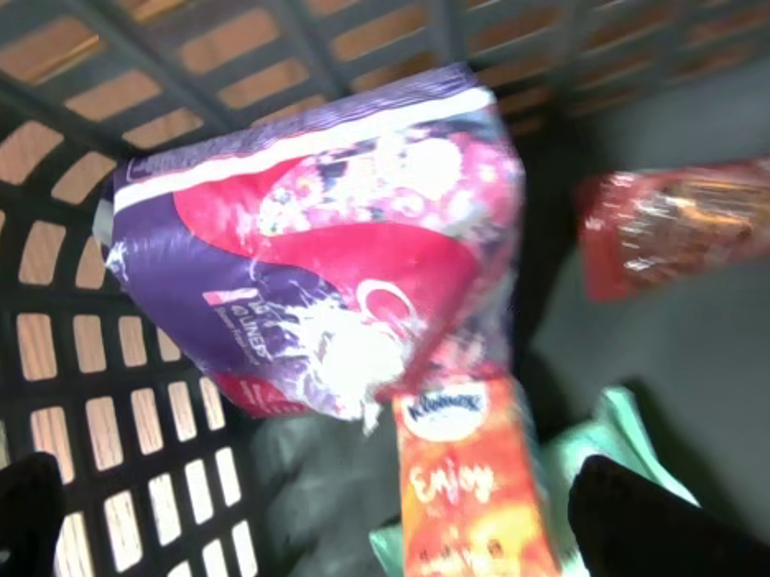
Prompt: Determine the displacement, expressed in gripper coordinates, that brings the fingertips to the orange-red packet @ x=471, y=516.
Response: right by 5.7 centimetres, down by 8.3 centimetres and forward by 6.6 centimetres

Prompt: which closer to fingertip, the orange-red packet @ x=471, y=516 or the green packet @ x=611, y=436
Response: the orange-red packet

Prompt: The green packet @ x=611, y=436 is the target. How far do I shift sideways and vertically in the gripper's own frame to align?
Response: right by 11.9 centimetres and down by 7.1 centimetres

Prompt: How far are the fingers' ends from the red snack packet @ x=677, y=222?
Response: about 18.5 centimetres

